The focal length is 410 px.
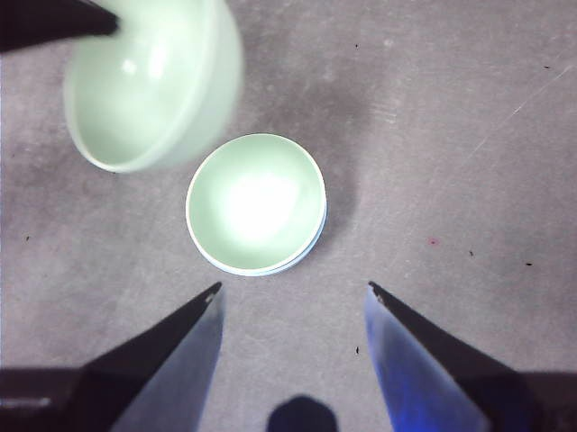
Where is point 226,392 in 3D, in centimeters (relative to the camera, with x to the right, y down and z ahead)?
(-6.4, 16.6, 37.9)

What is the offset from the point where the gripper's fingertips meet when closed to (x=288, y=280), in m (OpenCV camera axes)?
(-0.008, 0.041, 0.280)

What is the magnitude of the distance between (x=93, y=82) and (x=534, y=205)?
0.410 meters

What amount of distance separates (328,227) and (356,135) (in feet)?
0.377

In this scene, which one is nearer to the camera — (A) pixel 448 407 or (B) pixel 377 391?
(A) pixel 448 407

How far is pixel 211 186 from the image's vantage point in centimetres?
40.9

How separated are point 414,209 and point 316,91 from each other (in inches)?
7.37

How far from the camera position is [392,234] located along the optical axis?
16.42 inches

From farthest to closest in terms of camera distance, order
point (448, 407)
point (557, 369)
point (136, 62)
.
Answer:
point (557, 369)
point (136, 62)
point (448, 407)

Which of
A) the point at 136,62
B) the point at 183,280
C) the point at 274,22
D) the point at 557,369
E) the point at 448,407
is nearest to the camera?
the point at 448,407

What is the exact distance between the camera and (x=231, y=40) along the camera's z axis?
0.839 feet

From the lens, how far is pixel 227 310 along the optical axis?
1.341 ft

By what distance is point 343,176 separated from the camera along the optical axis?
1.466 feet

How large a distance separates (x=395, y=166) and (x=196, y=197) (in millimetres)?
213

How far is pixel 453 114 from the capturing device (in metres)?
0.459

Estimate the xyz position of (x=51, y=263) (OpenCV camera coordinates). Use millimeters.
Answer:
(-266, 53, 446)

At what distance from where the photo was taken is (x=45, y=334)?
41.8 centimetres

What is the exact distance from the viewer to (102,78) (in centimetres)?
29.3

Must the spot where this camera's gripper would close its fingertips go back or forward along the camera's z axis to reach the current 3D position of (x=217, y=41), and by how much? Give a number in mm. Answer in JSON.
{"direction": "forward", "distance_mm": 106}

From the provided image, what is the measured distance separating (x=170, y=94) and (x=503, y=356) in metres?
0.354

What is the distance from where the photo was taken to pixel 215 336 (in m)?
0.117

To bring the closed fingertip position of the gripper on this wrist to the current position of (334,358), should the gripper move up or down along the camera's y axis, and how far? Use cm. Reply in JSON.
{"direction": "down", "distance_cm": 10.9}

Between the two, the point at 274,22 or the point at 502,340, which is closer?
the point at 502,340

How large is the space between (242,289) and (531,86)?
39.3 centimetres

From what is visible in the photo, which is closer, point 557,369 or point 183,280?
point 557,369

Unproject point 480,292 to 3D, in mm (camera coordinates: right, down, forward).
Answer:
(174, 73, 386)

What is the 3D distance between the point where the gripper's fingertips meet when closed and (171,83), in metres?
0.218
